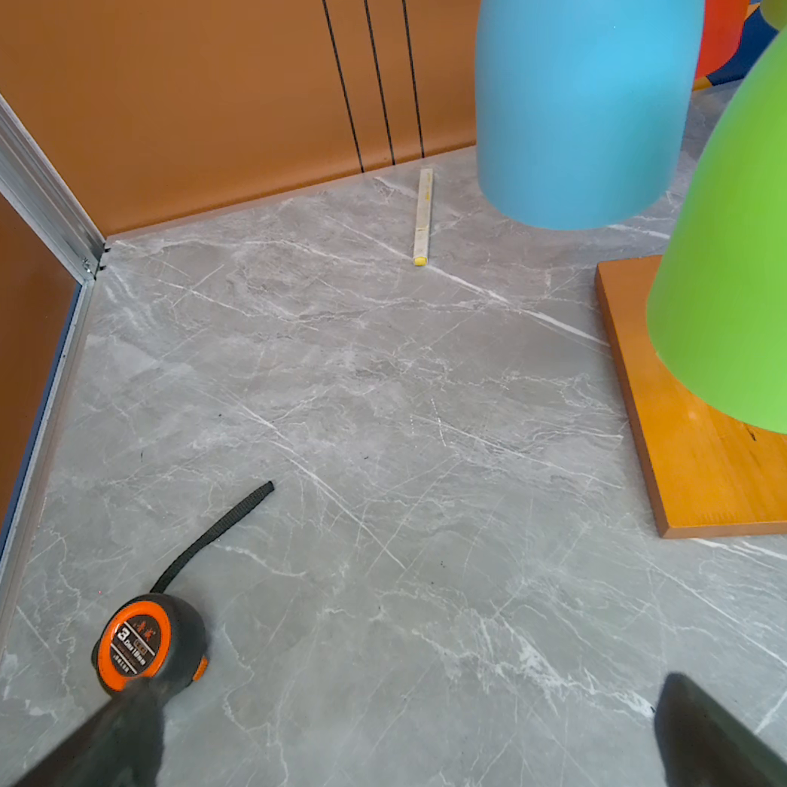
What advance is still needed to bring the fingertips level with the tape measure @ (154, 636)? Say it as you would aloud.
fifteen centimetres

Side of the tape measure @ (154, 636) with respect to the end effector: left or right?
left

